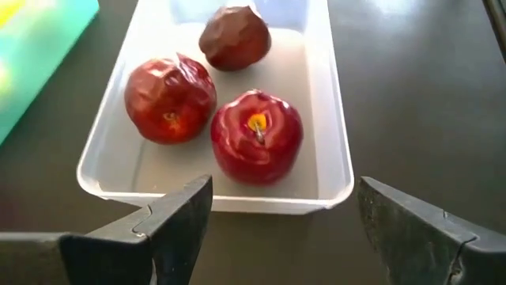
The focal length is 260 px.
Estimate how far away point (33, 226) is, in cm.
21.0
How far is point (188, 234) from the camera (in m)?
0.087
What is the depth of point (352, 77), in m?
0.291
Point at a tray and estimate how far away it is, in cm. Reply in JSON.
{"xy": [132, 169], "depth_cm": 22.4}
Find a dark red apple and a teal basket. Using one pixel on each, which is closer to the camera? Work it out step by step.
Dark red apple: at (257, 133), depth ≈ 17.6 cm
Teal basket: at (41, 32), depth ≈ 26.0 cm
Comparison: 17.6 < 26.0
Answer: dark red apple
